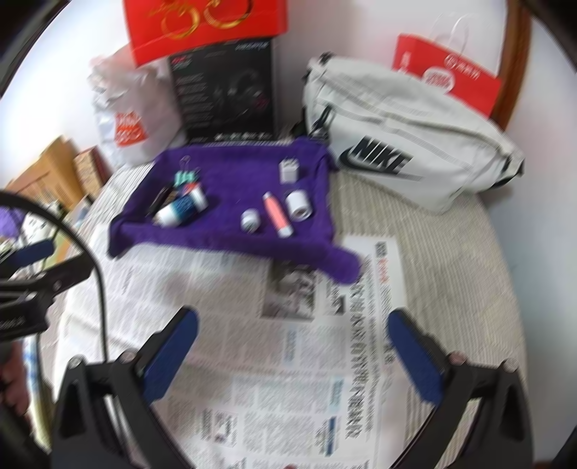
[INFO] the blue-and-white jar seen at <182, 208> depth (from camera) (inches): 12
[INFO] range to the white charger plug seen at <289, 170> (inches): 13
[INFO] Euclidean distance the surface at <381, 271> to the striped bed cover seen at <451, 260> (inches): 5
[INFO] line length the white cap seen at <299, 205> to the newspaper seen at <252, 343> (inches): 7
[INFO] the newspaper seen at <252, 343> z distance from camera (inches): 9
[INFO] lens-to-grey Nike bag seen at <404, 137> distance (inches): 11
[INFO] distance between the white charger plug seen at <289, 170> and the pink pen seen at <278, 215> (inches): 3
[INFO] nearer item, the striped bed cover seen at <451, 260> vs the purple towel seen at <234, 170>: striped bed cover
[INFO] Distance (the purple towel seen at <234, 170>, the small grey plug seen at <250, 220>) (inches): 6
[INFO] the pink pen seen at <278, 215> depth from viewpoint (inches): 12
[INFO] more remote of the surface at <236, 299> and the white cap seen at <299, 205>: white cap seen at <299, 205>
